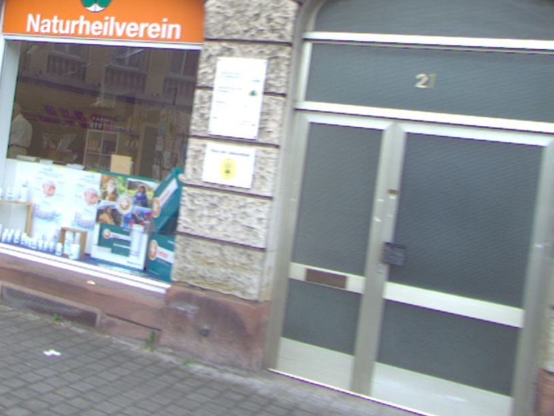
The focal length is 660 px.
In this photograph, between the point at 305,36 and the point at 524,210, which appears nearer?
the point at 524,210

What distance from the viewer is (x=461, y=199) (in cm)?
508

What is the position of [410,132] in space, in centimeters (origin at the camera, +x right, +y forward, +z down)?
(96, 520, -55)

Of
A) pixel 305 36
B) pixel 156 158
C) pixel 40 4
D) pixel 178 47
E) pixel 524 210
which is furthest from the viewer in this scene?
pixel 156 158

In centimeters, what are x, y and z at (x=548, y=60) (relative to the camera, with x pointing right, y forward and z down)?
(182, 492, -99)

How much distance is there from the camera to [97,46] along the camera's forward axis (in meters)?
5.88

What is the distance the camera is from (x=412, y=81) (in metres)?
5.15

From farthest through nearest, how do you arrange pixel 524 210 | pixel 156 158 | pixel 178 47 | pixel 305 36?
pixel 156 158 > pixel 178 47 > pixel 305 36 > pixel 524 210

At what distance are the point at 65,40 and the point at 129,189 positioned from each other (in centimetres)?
150

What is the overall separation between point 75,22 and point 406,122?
311 cm

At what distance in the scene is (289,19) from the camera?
5.08 m

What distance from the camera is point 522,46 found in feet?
16.2

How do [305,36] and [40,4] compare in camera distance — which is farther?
[40,4]

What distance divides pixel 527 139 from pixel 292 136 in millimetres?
1630

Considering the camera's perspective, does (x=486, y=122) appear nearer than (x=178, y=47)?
Yes

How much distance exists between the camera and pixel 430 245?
16.9ft

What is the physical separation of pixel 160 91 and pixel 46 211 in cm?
708

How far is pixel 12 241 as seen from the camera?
6.47m

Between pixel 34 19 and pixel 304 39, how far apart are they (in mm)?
2706

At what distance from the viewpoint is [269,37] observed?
17.0 ft

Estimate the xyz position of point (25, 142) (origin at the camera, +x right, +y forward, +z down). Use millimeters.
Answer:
(-3854, 9682, -951)

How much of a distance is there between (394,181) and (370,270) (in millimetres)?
667

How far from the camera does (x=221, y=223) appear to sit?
207 inches
